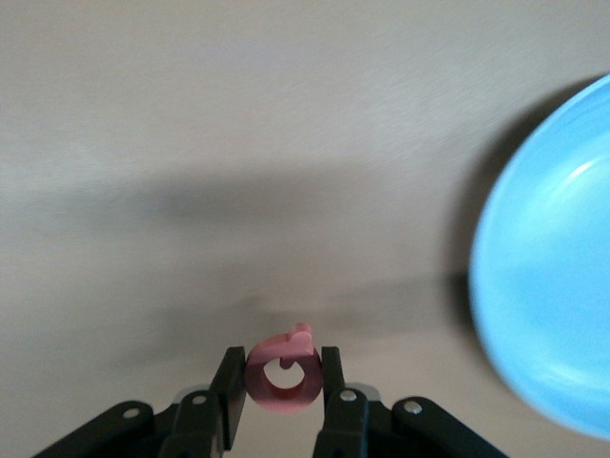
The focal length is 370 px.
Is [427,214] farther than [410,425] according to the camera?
Yes

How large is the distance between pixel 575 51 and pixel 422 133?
0.276 feet

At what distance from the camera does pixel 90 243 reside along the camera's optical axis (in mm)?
213

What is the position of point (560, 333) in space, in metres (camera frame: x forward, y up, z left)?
(0.205, -0.058, -0.142)

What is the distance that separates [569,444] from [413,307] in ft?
0.435

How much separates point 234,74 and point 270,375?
173 millimetres

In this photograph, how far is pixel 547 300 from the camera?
202 millimetres

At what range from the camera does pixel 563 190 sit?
0.192 meters

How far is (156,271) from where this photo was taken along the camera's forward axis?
0.704 ft

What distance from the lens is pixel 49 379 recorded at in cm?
23.1

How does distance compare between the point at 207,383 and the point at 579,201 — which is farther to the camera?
the point at 207,383

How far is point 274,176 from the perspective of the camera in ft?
0.662

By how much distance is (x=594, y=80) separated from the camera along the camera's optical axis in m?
0.186

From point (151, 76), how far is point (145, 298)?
12.5 cm

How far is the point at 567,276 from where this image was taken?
200 millimetres

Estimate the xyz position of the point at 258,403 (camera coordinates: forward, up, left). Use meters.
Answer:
(0.149, -0.070, 0.020)

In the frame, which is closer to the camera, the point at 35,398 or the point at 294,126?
the point at 294,126

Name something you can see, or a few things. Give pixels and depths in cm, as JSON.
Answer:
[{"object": "blue plate", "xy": [553, 287], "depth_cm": 20.1}]
